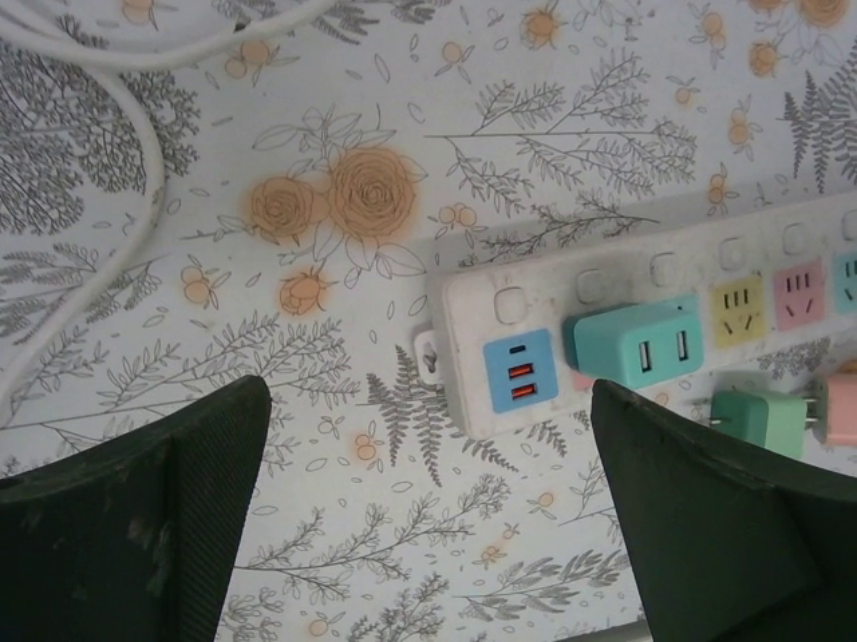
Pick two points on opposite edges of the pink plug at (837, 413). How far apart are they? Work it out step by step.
Actual size ~ 4.2 cm
Opposite edges: (837, 373), (837, 444)
Size in pixels = 444 - 373 = 71 px
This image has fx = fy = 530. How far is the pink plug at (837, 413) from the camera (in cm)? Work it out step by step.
Distance from the camera = focal length * actual size / size in pixels = 530 * 4.2 / 71 = 31.4 cm
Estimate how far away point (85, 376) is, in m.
0.223
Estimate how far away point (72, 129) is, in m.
0.211
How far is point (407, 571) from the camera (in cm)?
27.3
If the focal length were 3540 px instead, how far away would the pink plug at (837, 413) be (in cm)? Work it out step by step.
Distance from the camera = focal length * actual size / size in pixels = 3540 * 4.2 / 71 = 209.4 cm
